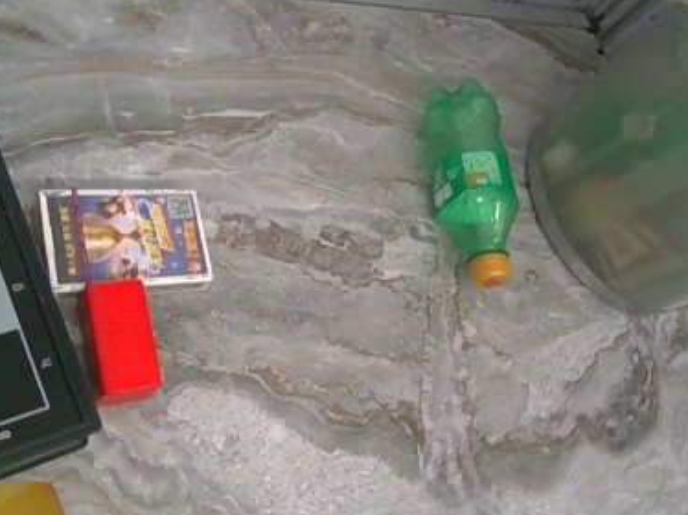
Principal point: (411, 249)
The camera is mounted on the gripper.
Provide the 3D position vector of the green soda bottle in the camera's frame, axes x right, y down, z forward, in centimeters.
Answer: (4.5, -3.7, 52.2)
